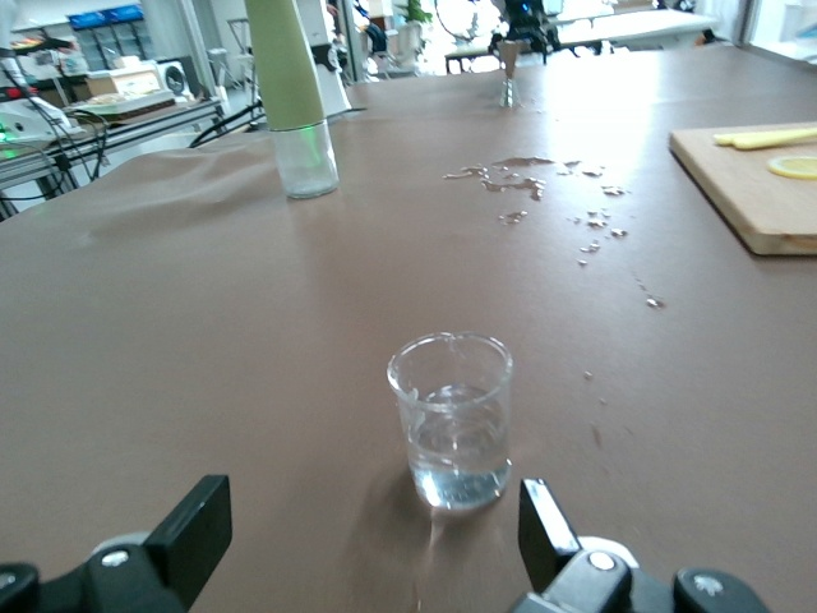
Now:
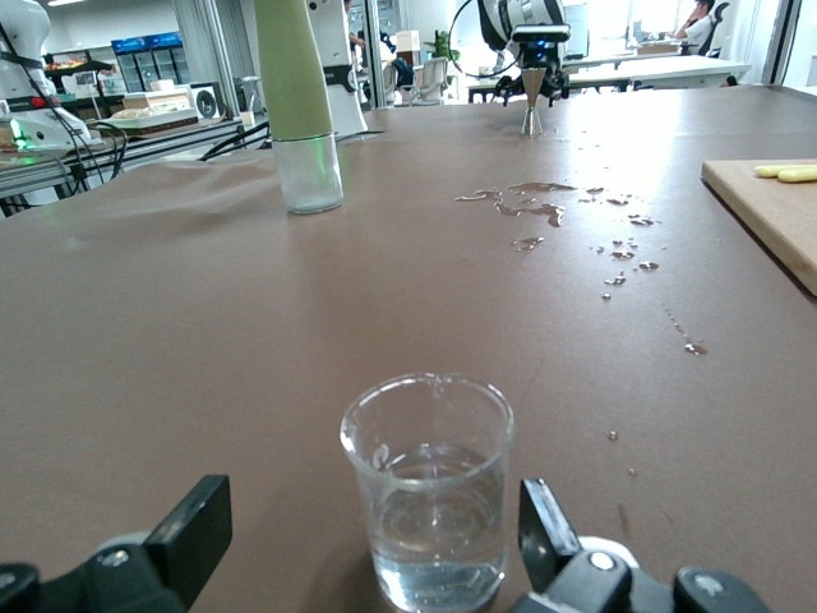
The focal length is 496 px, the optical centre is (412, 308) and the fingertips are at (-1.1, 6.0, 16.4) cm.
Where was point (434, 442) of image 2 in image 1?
[452, 384]
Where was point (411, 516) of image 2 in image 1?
[440, 434]
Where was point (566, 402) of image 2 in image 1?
[550, 352]
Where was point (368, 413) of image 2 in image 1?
[404, 364]
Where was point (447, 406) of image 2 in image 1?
[460, 357]
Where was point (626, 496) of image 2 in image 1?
[598, 418]
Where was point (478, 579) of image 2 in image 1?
[487, 481]
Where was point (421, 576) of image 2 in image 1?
[448, 478]
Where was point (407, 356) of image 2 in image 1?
[413, 327]
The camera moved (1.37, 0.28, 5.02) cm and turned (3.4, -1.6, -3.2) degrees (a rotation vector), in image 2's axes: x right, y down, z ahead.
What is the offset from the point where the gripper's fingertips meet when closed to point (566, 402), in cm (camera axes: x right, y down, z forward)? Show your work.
Match in image 1: (550, 352)
Lens distortion: small, but the parallax is too slight for a reliable depth
Depth ≈ 23.6 cm
Right of the camera = (x - centre x) × depth / focal length = (566 - 412) × 23.6 / 496 = 7.3 cm
Down from the camera = (y - centre y) × depth / focal length = (402 - 308) × 23.6 / 496 = 4.5 cm
Offset = (right, down, depth) - fingertips = (7.3, 4.5, 23.6) - (-1.1, 6.0, 16.4) = (8.4, -1.5, 7.2) cm
If I closed now, would that point be between the fingertips? no
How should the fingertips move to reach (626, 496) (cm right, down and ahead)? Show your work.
Match in image 1: (598, 418)
Lens distortion: small
Corrected for the turn = (598, 418) rotated by (-3.4, 1.6, 3.2) degrees = (610, 462)
Shift in y = 462 - 496 = -34 px
Pixels from centre = 462 - 308 = 154 px
Depth = (focal length × move down - pixels from centre × move ahead) / shift = (496 × 0.28 - 154 × 5.02) / (-34) = (138.88 - 773.08) / (-34) = -634.2 / (-34) = 18.7 cm
Right of the camera = (x - centre x) × depth / focal length = (626 - 412) × 18.7 / 496 = 8.1 cm
Down from the camera = (y - centre y) × depth / focal length = (496 - 308) × 18.7 / 496 = 7.1 cm
Offset = (right, down, depth) - fingertips = (8.1, 7.1, 18.7) - (-1.1, 6.0, 16.4) = (9.2, 1.1, 2.3) cm
If I closed now, would that point be between the fingertips? no
